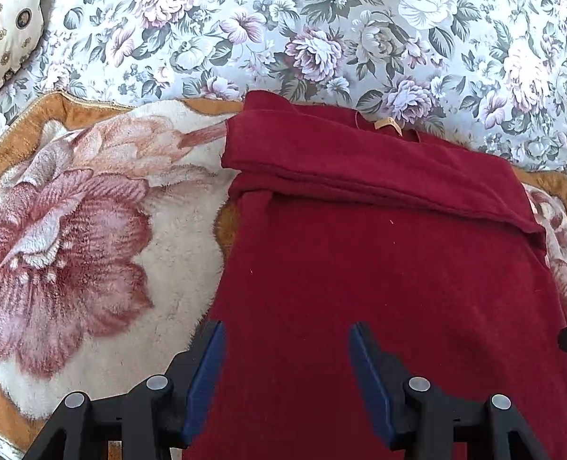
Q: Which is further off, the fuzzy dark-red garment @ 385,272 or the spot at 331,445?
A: the fuzzy dark-red garment @ 385,272
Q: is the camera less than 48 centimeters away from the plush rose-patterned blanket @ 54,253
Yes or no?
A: yes
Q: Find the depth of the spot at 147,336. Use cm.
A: 17 centimeters
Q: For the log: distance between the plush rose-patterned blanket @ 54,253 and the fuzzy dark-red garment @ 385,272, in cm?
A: 28 centimeters
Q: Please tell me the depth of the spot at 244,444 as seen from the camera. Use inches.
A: 5 inches
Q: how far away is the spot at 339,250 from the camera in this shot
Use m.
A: 0.22 meters
